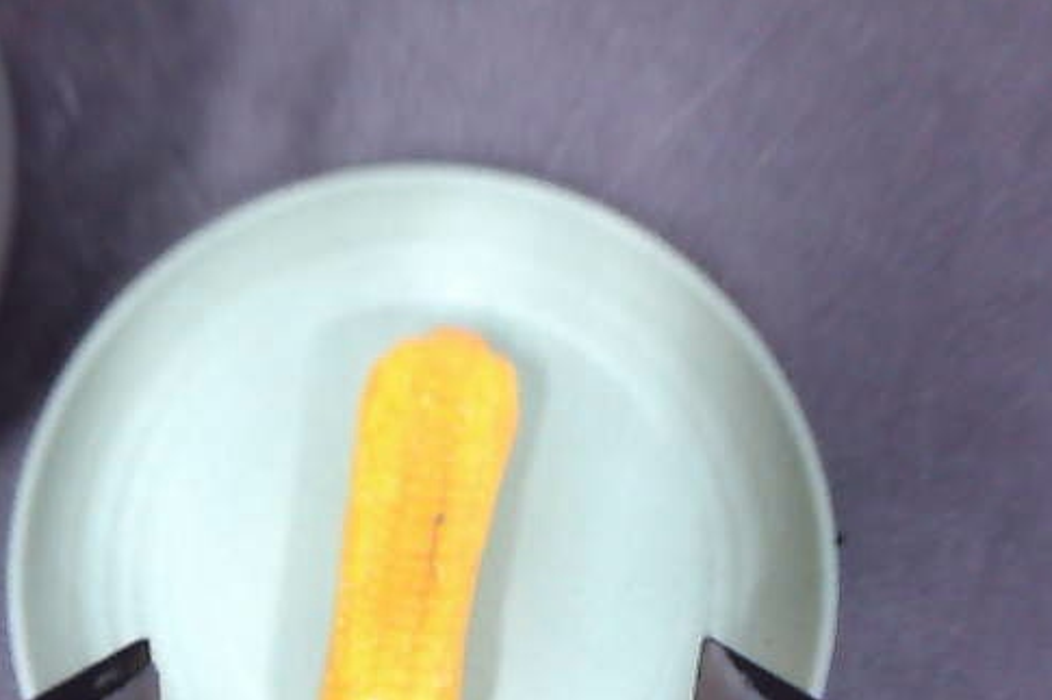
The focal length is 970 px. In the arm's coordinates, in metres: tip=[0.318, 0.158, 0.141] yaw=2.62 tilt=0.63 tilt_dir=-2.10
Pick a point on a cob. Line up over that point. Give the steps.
Cob: at (415, 610)
Going straight down, the gripper lands at: (422, 692)
Error right in the picture ≈ -0.002 m
Error up in the picture ≈ 0.017 m
Picture right, in the arm's axes = (cos(yaw), sin(yaw)) = (cos(2.62), sin(2.62)) = (-0.867, 0.498)
Picture up, in the arm's axes = (-sin(yaw), cos(yaw)) = (-0.498, -0.867)
Move = error right * picture right + error up * picture up = -0.002 * (-0.867, 0.498) + 0.017 * (-0.498, -0.867) = (-0.007, -0.016) m
Goal = tip + move = (0.318, 0.158) + (-0.007, -0.016) = (0.311, 0.142) m
Distance to move = sqrt((-0.007)^2 + (-0.016)^2) = 0.017 m
Already lined up (within 0.02 m)? 0.017 < 0.02, so yes
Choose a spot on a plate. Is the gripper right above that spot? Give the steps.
Plate: at (673, 415)
Going straight down, the gripper lands at: (422, 692)
Error right in the picture ≈ 0.066 m
Error up in the picture ≈ 0.074 m
Picture right, in the arm's axes = (cos(yaw), sin(yaw)) = (cos(2.62), sin(2.62)) = (-0.867, 0.498)
Picture up, in the arm's axes = (-sin(yaw), cos(yaw)) = (-0.498, -0.867)
Move = error right * picture right + error up * picture up = 0.066 * (-0.867, 0.498) + 0.074 * (-0.498, -0.867) = (-0.094, -0.031) m
Goal = tip + move = (0.318, 0.158) + (-0.094, -0.031) = (0.224, 0.127) m
Distance to move = sqrt((-0.094)^2 + (-0.031)^2) = 0.099 m
Lined up (within 0.02 m)? 0.099 >= 0.02, so no
